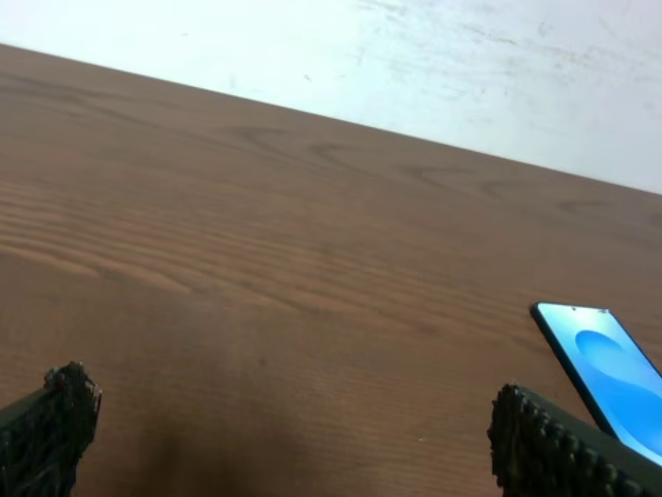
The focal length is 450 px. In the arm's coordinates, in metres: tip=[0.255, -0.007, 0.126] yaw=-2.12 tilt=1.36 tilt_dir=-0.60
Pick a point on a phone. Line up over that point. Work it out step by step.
Phone: pixel (640, 413)
Spot straight below the gripper: below the image
Gap right in the image: about 0.268 m
Gap up in the image: about 0.110 m
Image right, in the arm's axes = (cos(yaw), sin(yaw)) = (cos(-2.12), sin(-2.12)) = (-0.522, -0.853)
Image up, in the arm's axes = (-sin(yaw), cos(yaw)) = (0.853, -0.522)
Move = gap right * image right + gap up * image up = 0.268 * (-0.522, -0.853) + 0.110 * (0.853, -0.522) = (-0.046, -0.286) m
New position = tip + move = (0.255, -0.007) + (-0.046, -0.286) = (0.209, -0.293) m
Length of the move = sqrt((-0.046)^2 + (-0.286)^2) = 0.290 m
Already lined up (within 0.02 m)? 0.290 >= 0.02, so no
